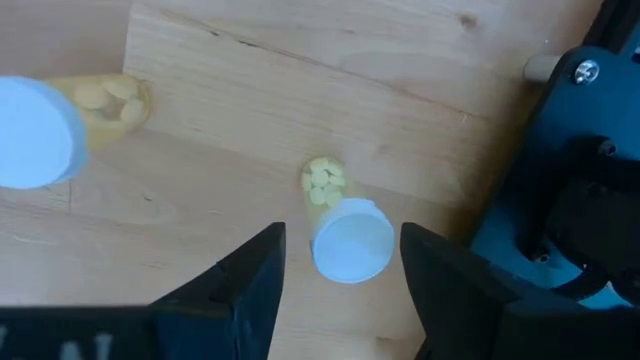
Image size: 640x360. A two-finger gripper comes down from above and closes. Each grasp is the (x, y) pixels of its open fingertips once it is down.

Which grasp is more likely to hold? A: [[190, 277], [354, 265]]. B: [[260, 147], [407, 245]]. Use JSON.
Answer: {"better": "B", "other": "slips"}

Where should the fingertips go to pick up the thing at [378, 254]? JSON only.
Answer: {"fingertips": [[277, 226], [396, 181]]}

